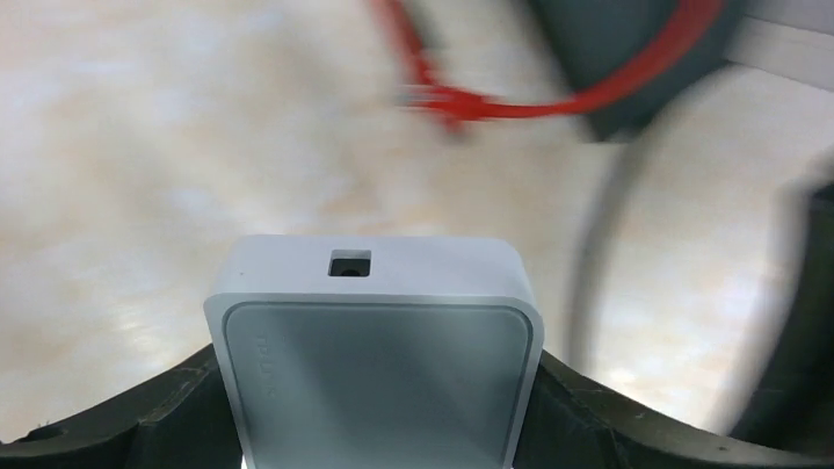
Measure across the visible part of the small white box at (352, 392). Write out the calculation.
True span ~ 6.7 cm
Edges: (228, 392), (528, 394)
Apparent span = sqrt((528 - 228)**2 + (394 - 392)**2) = 300 px
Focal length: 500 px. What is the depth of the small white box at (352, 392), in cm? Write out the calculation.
Depth = focal length * true span / apparent span = 500 * 6.7 / 300 = 11.2 cm
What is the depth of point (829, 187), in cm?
13.7
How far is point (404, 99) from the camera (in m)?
0.242
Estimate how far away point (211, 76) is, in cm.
22.6
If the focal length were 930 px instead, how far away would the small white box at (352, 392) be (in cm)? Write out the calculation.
Depth = focal length * true span / apparent span = 930 * 6.7 / 300 = 20.8 cm
